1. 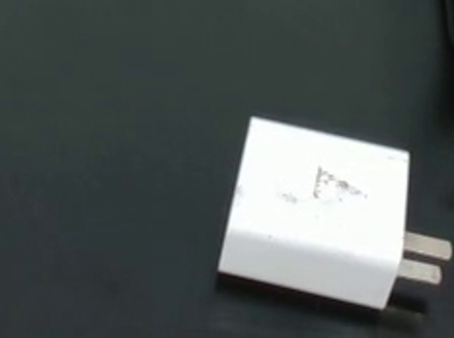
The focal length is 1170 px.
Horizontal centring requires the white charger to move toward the left.
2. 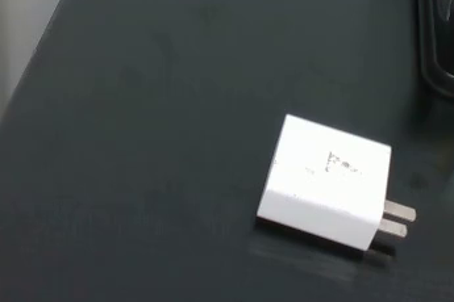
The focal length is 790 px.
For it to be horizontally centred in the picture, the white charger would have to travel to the left.
